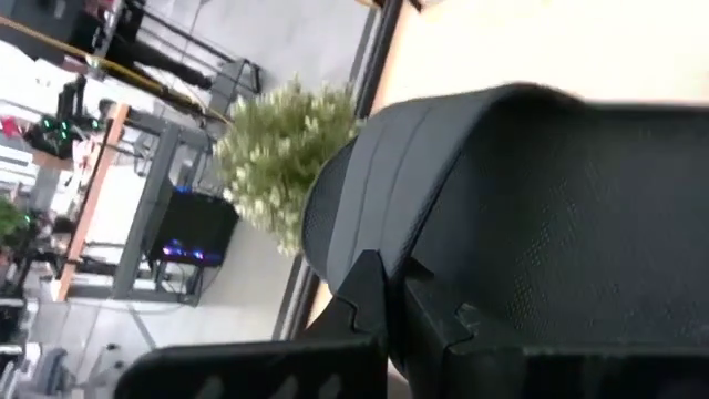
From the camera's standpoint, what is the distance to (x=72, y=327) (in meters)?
4.278

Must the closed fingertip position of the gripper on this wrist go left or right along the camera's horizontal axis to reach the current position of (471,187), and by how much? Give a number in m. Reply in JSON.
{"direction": "right", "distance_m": 0.034}

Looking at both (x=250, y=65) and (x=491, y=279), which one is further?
(x=250, y=65)

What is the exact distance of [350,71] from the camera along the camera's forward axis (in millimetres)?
2051

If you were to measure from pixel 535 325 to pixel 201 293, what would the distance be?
2.864 m

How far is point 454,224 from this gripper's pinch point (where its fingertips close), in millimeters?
42

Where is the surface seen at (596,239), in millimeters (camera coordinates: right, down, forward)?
(86, 13, 128)

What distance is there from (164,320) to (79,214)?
3.961 feet

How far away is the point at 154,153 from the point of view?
92.95 inches

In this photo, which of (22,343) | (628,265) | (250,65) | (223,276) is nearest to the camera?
(628,265)

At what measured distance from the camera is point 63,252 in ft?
7.038

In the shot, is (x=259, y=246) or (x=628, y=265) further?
(x=259, y=246)

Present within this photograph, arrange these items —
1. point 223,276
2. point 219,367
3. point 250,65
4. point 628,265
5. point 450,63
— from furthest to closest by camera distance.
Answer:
1. point 250,65
2. point 223,276
3. point 450,63
4. point 628,265
5. point 219,367

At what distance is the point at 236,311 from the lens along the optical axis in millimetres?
2255

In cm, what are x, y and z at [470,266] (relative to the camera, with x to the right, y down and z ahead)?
(4.3, 2.4, 13.7)

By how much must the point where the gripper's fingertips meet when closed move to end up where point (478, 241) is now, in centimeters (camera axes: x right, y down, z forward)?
(3.6, -0.4, 2.8)

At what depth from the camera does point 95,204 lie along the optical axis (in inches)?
85.34

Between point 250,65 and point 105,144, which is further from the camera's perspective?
point 250,65

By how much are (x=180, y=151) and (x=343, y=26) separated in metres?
1.430

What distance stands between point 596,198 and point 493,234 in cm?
3.8

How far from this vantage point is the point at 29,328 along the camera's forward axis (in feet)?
13.802

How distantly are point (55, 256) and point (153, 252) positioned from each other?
2.031 ft

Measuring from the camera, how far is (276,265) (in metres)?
2.100

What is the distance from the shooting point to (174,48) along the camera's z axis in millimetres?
2816

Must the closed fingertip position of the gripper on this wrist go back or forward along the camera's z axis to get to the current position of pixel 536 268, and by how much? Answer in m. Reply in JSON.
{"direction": "forward", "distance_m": 0.023}

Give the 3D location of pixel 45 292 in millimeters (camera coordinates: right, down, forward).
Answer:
(-1976, 566, 2248)

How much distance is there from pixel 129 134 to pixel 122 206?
50.7 cm
